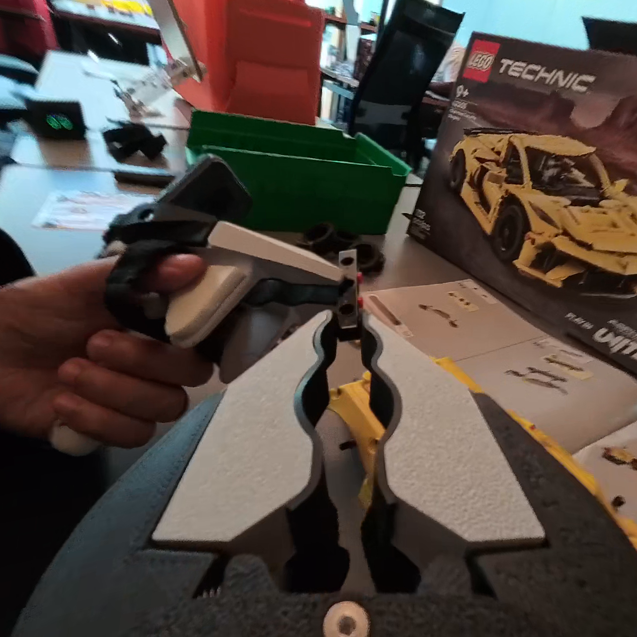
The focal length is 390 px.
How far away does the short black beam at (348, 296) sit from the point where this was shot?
roughly 0.155 m
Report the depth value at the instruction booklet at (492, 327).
roughly 0.433 m
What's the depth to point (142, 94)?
roughly 0.954 m
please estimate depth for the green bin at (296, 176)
roughly 0.530 m
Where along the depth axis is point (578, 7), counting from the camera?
roughly 3.792 m
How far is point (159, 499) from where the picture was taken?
roughly 0.070 m
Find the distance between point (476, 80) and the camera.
roughly 0.509 m
